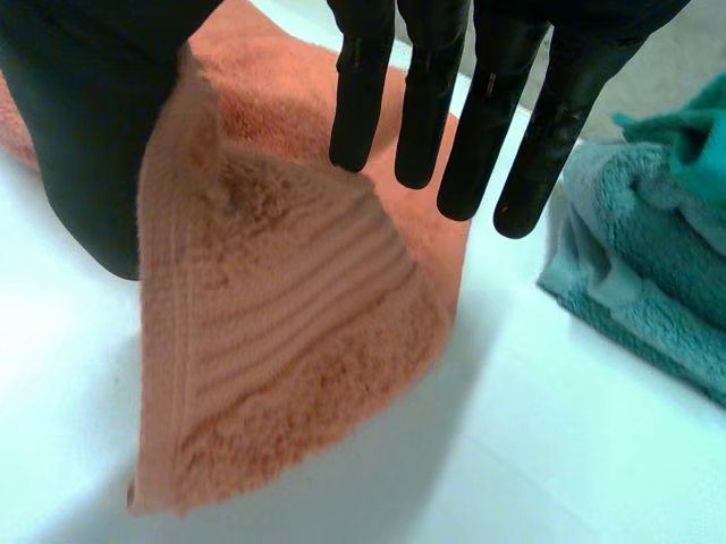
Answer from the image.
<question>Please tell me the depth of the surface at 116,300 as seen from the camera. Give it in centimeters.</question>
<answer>16 centimeters or so.</answer>
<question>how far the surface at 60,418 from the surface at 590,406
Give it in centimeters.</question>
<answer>Estimated: 19 centimeters.</answer>
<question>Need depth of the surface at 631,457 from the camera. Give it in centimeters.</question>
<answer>Roughly 17 centimeters.</answer>
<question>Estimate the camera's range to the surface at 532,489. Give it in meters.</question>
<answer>Maybe 0.15 meters.</answer>
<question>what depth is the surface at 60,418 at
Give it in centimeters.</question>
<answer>13 centimeters from the camera.</answer>
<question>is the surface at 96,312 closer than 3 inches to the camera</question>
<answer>No</answer>
